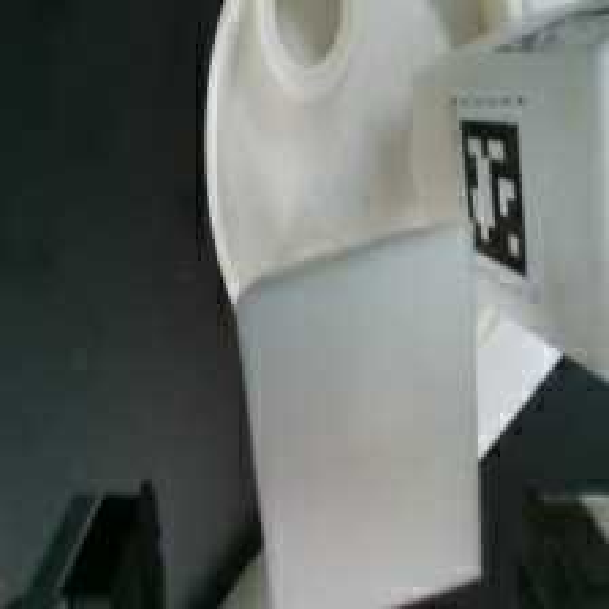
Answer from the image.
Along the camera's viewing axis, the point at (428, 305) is 2.5in out.
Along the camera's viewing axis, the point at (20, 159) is 6.1in out.
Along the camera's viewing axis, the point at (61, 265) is 6.4in out.
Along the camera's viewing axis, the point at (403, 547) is 2.7in out.
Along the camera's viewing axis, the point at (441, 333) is 2.5in out.
